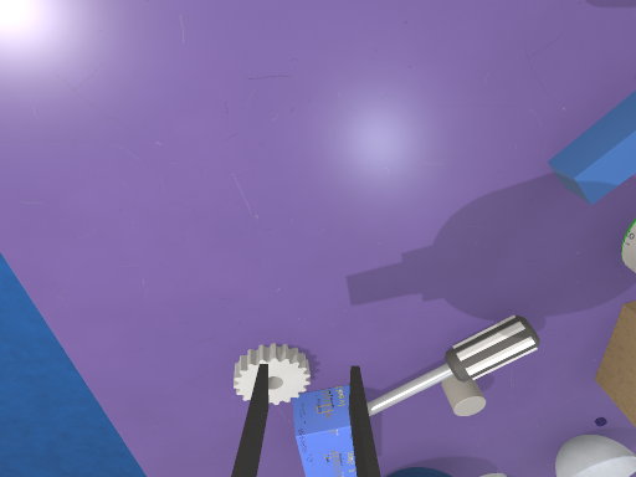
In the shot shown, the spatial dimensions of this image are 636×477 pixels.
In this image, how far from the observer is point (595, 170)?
196 mm

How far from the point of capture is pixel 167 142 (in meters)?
0.179

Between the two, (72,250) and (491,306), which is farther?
(491,306)

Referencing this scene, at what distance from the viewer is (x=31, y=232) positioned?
19.5 cm

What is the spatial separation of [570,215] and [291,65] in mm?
200

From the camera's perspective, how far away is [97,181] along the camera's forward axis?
185mm

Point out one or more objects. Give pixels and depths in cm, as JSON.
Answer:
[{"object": "box", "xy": [324, 432], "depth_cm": 27.9}, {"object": "bowl", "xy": [591, 454], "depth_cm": 39.2}, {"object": "screwdriver", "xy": [471, 359], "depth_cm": 27.8}, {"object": "gear", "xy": [278, 365], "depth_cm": 26.3}, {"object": "block", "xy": [600, 154], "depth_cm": 19.3}, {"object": "cylinder", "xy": [463, 396], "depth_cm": 30.1}]

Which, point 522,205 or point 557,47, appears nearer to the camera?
point 557,47

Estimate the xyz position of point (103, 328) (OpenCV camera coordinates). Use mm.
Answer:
(-138, 58, 239)

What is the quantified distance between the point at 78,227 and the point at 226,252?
7.8 centimetres

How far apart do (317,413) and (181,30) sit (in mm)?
268

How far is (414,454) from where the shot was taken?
39.6cm

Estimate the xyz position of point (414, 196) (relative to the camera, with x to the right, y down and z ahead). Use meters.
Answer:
(0.056, -0.024, 0.216)

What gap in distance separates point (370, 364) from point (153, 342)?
0.164m

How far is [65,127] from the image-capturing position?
16.9cm

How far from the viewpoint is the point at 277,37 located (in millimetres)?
161

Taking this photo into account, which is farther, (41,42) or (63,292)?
(63,292)

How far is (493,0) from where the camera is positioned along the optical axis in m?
0.164
